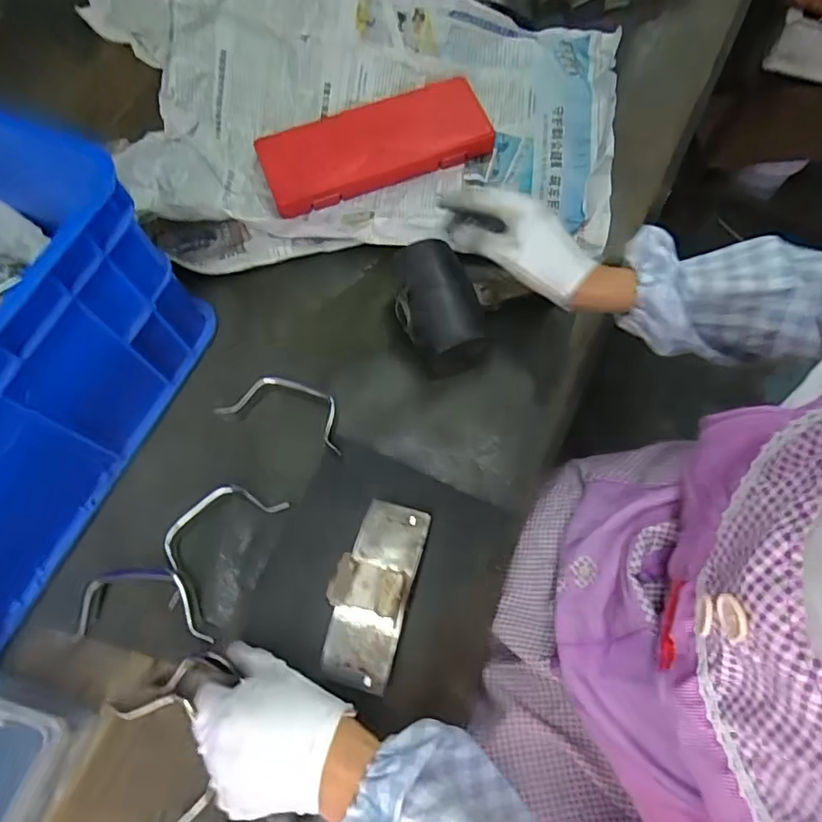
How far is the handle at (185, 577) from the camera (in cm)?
47.3
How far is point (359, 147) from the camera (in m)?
0.604
